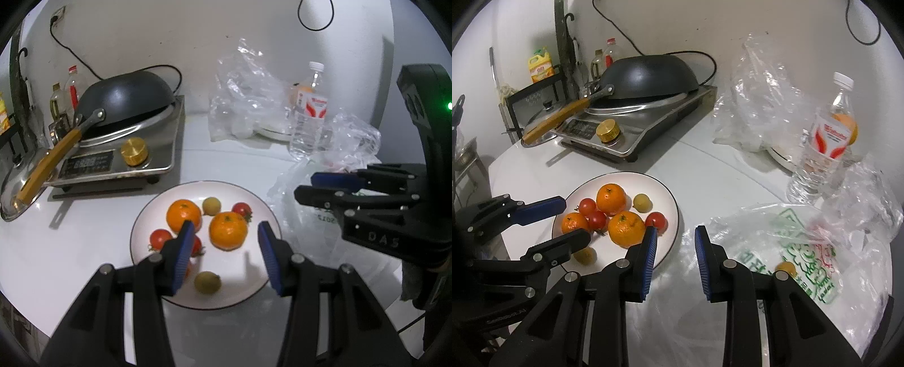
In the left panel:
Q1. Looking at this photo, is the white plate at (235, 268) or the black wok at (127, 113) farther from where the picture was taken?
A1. the black wok

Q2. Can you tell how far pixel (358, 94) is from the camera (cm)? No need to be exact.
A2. ~58 cm

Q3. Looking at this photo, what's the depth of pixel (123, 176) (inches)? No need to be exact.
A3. ~9 in

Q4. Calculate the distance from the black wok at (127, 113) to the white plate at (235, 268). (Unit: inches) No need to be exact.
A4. ~14 in

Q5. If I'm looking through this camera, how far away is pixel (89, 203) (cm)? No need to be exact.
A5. ~25 cm

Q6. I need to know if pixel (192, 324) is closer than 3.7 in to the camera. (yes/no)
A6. no

